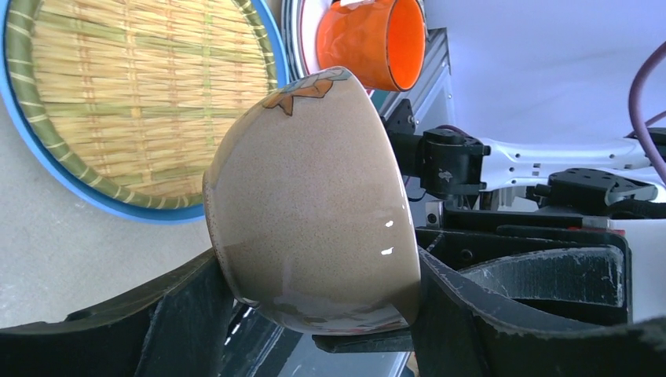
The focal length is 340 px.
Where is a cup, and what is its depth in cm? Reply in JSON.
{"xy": [309, 216], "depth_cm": 9.5}
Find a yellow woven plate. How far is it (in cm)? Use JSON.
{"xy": [140, 74], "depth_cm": 22.0}
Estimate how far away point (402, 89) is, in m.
0.334
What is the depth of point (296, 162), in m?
0.098
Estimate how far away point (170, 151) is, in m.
0.244
